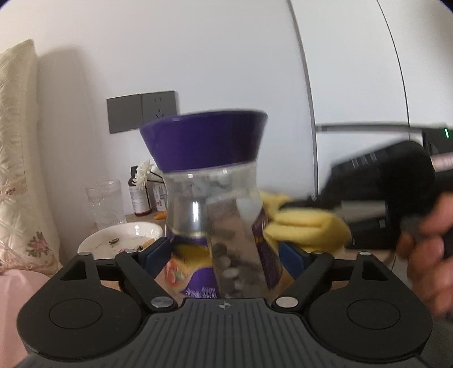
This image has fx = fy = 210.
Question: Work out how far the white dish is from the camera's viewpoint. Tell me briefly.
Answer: Its depth is about 0.332 metres.

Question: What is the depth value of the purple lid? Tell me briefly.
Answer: Depth: 0.130 metres.

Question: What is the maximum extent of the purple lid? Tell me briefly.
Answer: It measures roughly 0.084 metres.

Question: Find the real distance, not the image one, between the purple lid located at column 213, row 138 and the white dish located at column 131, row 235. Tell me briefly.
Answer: Best guess: 0.276 metres.

